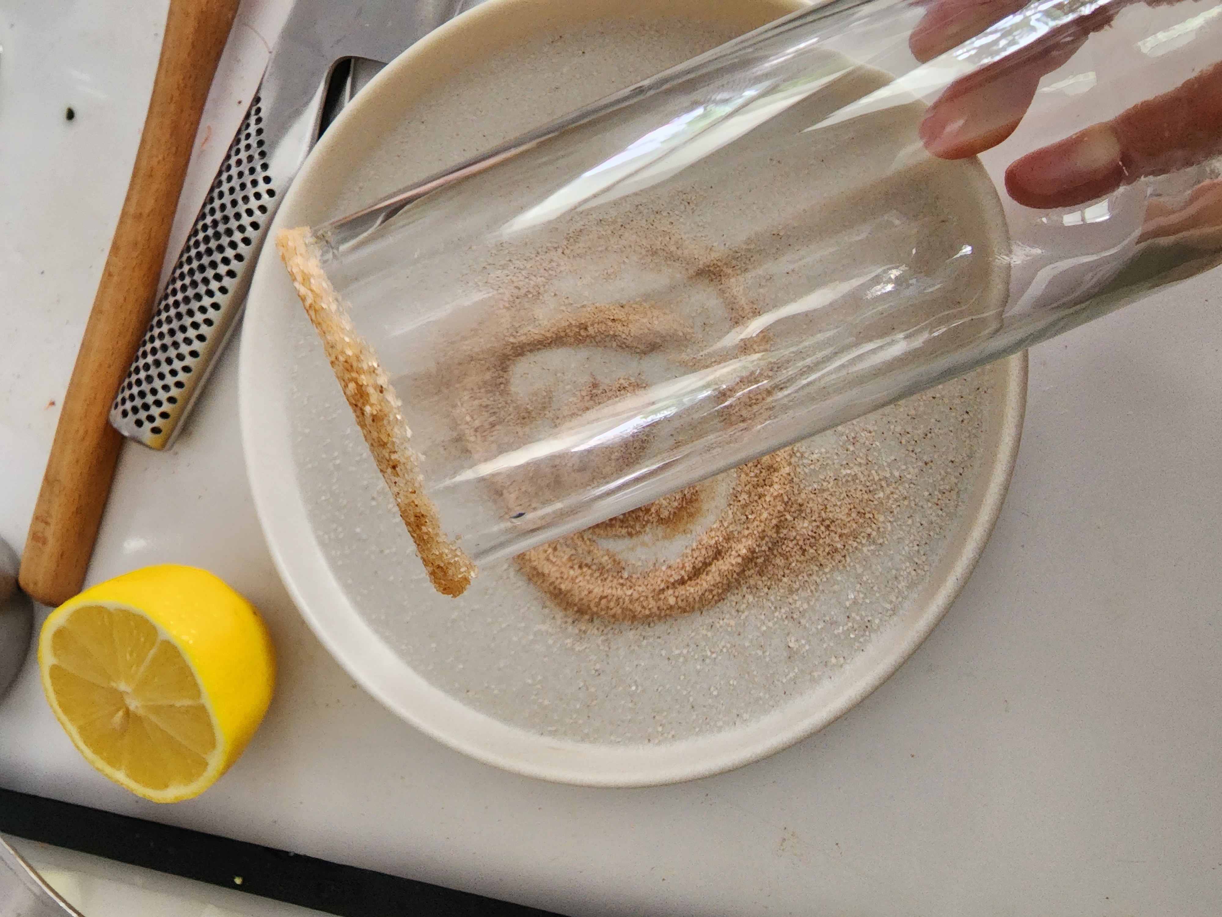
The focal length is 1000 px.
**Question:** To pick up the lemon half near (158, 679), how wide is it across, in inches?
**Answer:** 2.2 in

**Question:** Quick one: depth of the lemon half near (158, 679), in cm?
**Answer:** Looks like 23.7 cm.

